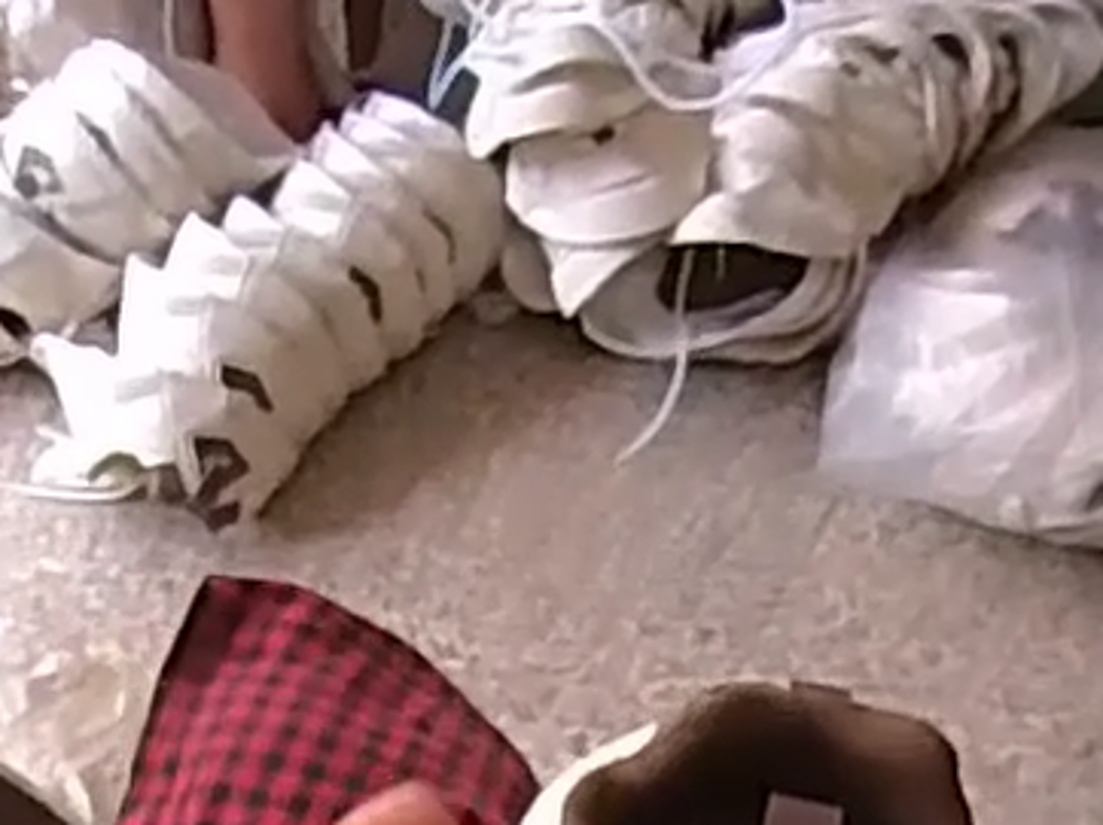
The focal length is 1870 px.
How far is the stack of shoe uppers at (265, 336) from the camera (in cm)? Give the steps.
Edge pixels: (33, 490), (460, 135)
Real size ≈ 37.7 cm
Apparent size = √((460 - 33)² + (490 - 135)²) = 555 px
Distance from the camera = focal length × real size / apparent size = 1870 × 37.7 / 555 = 127.0 cm
